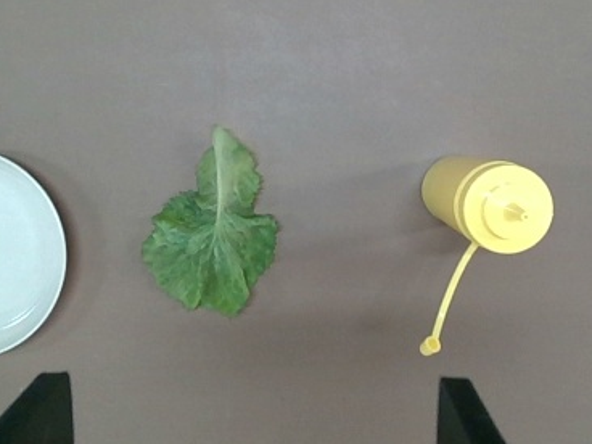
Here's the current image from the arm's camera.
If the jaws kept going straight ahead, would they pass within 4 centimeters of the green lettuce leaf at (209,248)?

No

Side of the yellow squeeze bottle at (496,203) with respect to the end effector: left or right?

Right

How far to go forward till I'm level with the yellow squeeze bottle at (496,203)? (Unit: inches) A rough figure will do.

Approximately 10 inches

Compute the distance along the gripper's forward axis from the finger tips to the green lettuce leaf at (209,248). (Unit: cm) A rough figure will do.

Approximately 41 centimeters

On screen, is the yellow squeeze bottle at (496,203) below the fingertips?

No

